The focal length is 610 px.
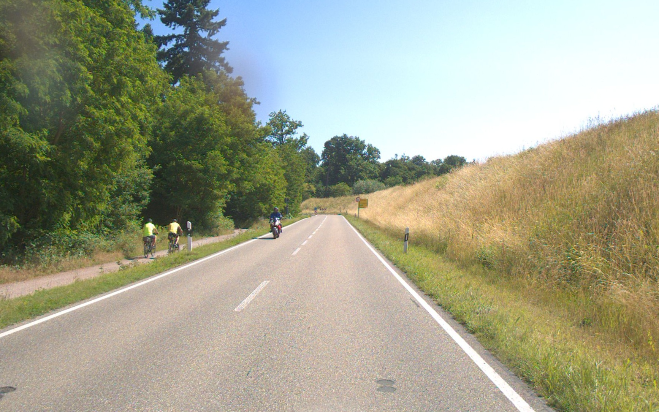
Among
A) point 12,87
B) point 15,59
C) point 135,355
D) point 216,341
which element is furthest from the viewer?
point 12,87

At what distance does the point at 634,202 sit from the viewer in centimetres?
1177

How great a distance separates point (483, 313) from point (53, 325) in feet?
18.9

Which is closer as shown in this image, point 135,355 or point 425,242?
point 135,355

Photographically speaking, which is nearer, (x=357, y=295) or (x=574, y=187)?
(x=357, y=295)

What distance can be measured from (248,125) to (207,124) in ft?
14.6

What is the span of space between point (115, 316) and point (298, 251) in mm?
14054

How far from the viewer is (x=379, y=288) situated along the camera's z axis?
12.1 m

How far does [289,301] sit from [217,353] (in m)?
3.79

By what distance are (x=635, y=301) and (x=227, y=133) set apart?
41.1 m

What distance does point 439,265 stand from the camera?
16431 millimetres

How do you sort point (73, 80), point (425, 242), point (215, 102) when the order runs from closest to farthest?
point (73, 80)
point (425, 242)
point (215, 102)

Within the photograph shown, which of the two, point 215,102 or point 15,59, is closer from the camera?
point 15,59

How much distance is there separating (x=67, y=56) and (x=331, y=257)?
39.0 feet

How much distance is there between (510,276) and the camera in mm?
12549

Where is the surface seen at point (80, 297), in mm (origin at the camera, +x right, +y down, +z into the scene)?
(-4245, 1484, 10593)

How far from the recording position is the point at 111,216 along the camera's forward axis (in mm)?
33391

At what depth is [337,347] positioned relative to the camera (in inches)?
269

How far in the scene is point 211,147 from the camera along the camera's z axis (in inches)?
1879

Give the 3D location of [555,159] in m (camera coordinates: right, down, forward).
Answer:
(8.05, -1.60, 21.66)

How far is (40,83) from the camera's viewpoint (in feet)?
51.4

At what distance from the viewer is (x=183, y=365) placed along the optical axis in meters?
6.06

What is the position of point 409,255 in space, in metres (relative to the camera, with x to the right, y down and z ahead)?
(2.43, 1.44, 18.46)
